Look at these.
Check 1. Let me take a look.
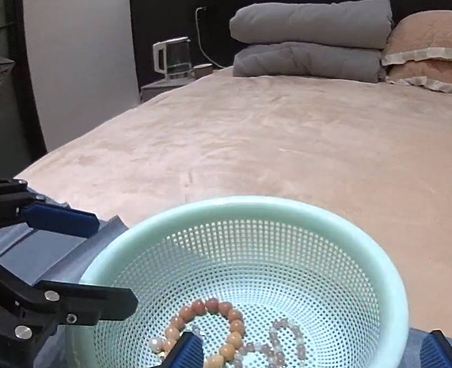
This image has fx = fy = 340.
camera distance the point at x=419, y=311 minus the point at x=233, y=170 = -27.5 cm
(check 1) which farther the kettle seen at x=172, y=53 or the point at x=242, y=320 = the kettle seen at x=172, y=53
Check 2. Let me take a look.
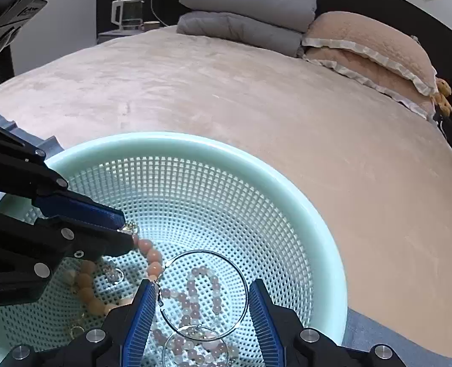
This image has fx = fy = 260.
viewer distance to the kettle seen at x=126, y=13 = 132.1 cm
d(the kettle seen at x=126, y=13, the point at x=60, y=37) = 61.4 cm
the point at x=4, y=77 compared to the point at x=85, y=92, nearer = the point at x=85, y=92
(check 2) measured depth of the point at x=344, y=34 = 94.9 cm
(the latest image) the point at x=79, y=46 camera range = 166.9 cm
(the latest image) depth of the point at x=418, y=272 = 23.2 cm
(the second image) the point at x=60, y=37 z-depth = 145.1 cm
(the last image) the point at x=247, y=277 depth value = 19.1 cm
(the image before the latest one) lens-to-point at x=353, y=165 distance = 48.3 cm
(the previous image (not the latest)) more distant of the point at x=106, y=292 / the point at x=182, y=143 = the point at x=182, y=143
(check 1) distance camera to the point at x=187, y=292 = 28.0 cm
